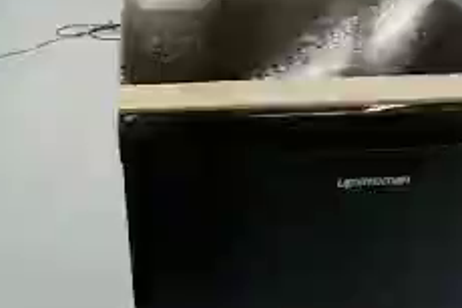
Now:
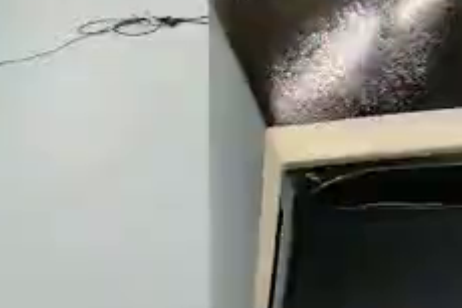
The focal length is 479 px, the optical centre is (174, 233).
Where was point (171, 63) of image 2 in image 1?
hidden
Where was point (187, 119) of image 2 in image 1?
hidden
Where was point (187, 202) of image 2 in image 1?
hidden
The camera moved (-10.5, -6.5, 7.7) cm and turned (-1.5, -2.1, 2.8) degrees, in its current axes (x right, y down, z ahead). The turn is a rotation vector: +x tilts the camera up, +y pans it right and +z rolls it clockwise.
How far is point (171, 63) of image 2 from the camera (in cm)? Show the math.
Match in image 1: hidden, so can't triangulate
Depth ≈ 233.0 cm
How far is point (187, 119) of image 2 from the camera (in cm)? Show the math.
Match in image 1: hidden, so can't triangulate
Depth ≈ 191.4 cm
